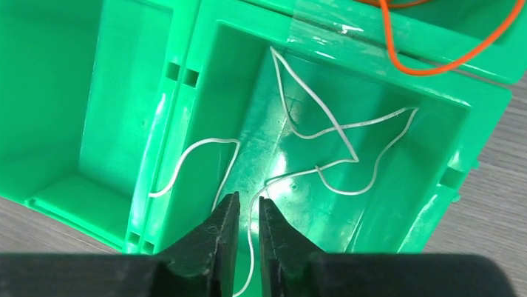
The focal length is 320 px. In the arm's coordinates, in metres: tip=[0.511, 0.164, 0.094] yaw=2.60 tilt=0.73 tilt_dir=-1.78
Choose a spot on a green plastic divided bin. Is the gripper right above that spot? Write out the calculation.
Green plastic divided bin: pixel (437, 34)
Going straight down, the gripper lands at: (279, 171)
Error right in the picture ≈ 0.070 m
Error up in the picture ≈ 0.069 m
Picture right, in the arm's axes = (cos(yaw), sin(yaw)) = (cos(2.60), sin(2.60)) = (-0.857, 0.516)
Picture up, in the arm's axes = (-sin(yaw), cos(yaw)) = (-0.516, -0.857)
Move = error right × picture right + error up × picture up = 0.070 × (-0.857, 0.516) + 0.069 × (-0.516, -0.857) = (-0.096, -0.023) m
Target = tip + move = (0.511, 0.164) + (-0.096, -0.023) = (0.415, 0.141) m
Length of the move = √((-0.096)² + (-0.023)²) = 0.099 m
Lined up (within 0.02 m)? 0.099 ≥ 0.02, so no
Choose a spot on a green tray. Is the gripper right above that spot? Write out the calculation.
Green tray: pixel (78, 49)
Going straight down, the gripper lands at: (279, 171)
Error right in the picture ≈ -0.139 m
Error up in the picture ≈ 0.081 m
Picture right, in the arm's axes = (cos(yaw), sin(yaw)) = (cos(2.60), sin(2.60)) = (-0.857, 0.516)
Picture up, in the arm's axes = (-sin(yaw), cos(yaw)) = (-0.516, -0.857)
Move = error right × picture right + error up × picture up = -0.139 × (-0.857, 0.516) + 0.081 × (-0.516, -0.857) = (0.077, -0.141) m
Target = tip + move = (0.511, 0.164) + (0.077, -0.141) = (0.588, 0.023) m
Length of the move = √(0.077² + (-0.141)²) = 0.161 m
Lined up (within 0.02 m)? 0.161 ≥ 0.02, so no
